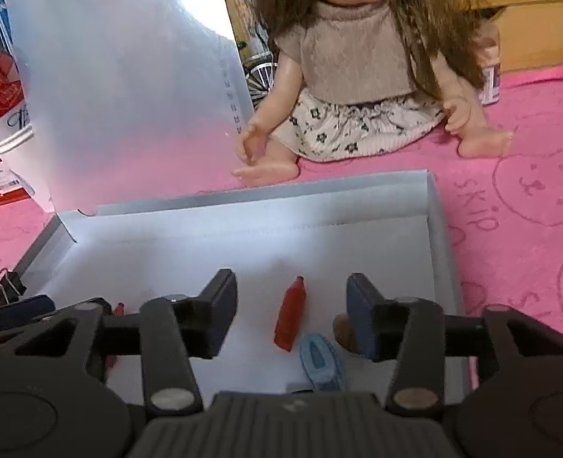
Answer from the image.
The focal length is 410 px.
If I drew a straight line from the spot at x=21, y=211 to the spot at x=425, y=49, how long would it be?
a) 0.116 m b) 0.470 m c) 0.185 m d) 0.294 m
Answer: b) 0.470 m
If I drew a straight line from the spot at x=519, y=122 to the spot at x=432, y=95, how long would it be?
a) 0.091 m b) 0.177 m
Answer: a) 0.091 m
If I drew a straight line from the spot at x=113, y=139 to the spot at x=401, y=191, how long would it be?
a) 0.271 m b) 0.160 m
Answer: a) 0.271 m
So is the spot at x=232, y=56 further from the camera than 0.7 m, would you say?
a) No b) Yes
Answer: a) No
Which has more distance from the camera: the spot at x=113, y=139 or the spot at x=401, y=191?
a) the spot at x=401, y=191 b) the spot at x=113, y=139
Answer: b) the spot at x=113, y=139
